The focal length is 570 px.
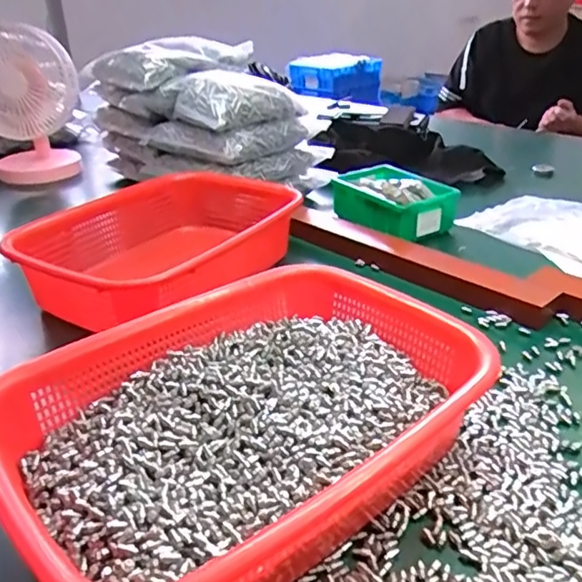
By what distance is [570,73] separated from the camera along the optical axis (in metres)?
1.803

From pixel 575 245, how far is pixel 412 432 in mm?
449

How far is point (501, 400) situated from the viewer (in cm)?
42.2

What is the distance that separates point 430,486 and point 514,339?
20.1 centimetres

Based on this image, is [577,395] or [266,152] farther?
[266,152]

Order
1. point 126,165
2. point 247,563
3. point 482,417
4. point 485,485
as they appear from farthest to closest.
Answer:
point 126,165 → point 482,417 → point 485,485 → point 247,563

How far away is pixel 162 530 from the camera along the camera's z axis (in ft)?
0.924

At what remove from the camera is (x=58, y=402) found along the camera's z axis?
36.7cm

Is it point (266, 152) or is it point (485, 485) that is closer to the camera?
point (485, 485)

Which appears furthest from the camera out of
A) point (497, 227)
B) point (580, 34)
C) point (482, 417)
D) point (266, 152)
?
point (580, 34)

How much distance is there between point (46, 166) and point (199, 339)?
2.201 feet

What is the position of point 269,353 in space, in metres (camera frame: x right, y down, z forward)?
(-0.016, 0.047, 0.427)

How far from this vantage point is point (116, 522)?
28.2cm

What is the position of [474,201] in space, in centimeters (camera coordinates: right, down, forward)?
(28.5, -13.8, 88.6)

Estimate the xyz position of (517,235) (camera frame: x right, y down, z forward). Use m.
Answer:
(0.269, -0.066, 0.680)

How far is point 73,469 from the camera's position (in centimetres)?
32.1

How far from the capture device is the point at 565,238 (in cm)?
65.5

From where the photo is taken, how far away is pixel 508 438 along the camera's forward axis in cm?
38.8

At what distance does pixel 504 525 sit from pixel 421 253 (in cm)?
36.0

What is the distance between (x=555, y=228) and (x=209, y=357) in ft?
1.553

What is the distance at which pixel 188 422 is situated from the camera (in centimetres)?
36.0

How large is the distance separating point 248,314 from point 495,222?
1.333 ft

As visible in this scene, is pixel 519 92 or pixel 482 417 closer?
pixel 482 417
